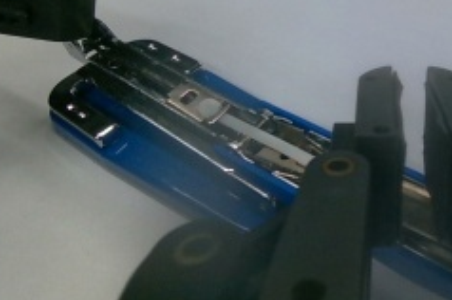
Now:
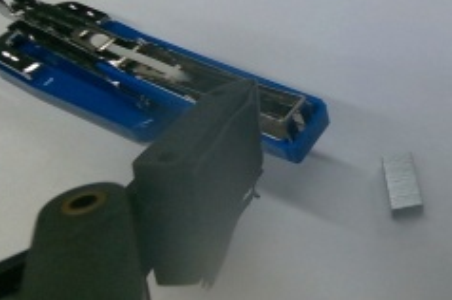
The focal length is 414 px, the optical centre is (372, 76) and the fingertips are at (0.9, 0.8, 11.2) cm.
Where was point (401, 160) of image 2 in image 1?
out of view
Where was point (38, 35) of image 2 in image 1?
[120, 88]
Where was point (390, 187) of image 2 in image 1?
out of view
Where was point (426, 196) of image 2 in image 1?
out of view
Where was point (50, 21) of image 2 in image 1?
[133, 70]
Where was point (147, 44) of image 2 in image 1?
[276, 119]
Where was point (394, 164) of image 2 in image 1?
out of view
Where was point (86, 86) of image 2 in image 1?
[175, 162]
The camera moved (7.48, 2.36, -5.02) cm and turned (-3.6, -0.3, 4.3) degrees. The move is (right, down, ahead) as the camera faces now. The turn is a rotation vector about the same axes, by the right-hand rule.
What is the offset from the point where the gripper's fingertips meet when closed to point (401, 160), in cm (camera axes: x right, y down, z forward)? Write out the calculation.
Match in image 1: out of view, so can't triangulate
Depth ≈ 17.0 cm
Right of the camera = (x − centre x) × depth / focal length = (401 − 372) × 17.0 / 414 = 1.2 cm
Down from the camera = (y − centre y) × depth / focal length = (160 − 76) × 17.0 / 414 = 3.4 cm
Offset = (right, down, depth) − fingertips = (1.2, 3.4, 17.0) − (0.9, 0.8, 11.2) = (0.3, 2.6, 5.8) cm
Between the fingers? no
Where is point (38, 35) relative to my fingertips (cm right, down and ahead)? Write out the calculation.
Match in image 1: (120, 88)
Lens distortion: small
Corrected for the turn = (120, 88) rotated by (3.6, 0.3, -4.3) degrees = (124, 81)
Disparity in x = 124 − 38 = 86 px
Pixels from centre = 124 − 372 = -248 px
Depth = (focal length × move right − pixels from centre × move ahead) / disparity = (414 × 7.48 − (-248) × (-5.02)) / 86 = (3096.72 − 1244.96) / 86 = 1851.76 / 86 = 21.5 cm
Right of the camera ≈ -17.5 cm
Down from the camera ≈ -2.2 cm
Offset = (right, down, depth) − fingertips = (-17.5, -2.2, 21.5) − (0.9, 0.8, 11.2) = (-18.4, -3.0, 10.3) cm
Between the fingers? no
